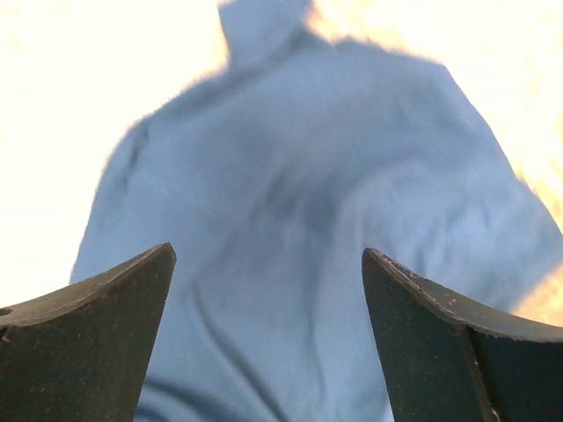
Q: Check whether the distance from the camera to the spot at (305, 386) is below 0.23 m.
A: nope
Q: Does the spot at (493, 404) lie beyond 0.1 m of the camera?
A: nope
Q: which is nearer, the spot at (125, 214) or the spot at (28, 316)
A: The spot at (28, 316) is the nearer one.
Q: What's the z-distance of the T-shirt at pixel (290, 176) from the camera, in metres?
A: Looks like 0.268 m.
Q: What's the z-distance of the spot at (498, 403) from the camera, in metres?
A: 0.060 m.
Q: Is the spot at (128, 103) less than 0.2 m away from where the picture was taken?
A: nope
